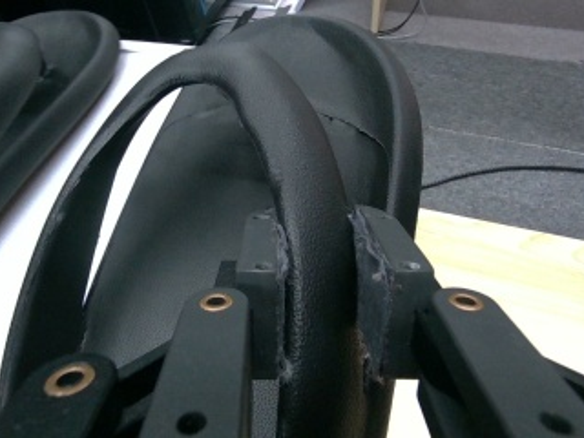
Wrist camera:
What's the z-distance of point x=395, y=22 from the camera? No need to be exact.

Around 1.50 meters.

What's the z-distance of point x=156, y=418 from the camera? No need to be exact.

Around 0.05 meters.

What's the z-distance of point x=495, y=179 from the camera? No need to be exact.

Around 1.13 meters.

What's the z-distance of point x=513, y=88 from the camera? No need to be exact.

Around 1.28 meters.

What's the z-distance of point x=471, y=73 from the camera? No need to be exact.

Around 1.33 meters.

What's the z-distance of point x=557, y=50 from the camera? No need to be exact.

Around 1.34 meters.

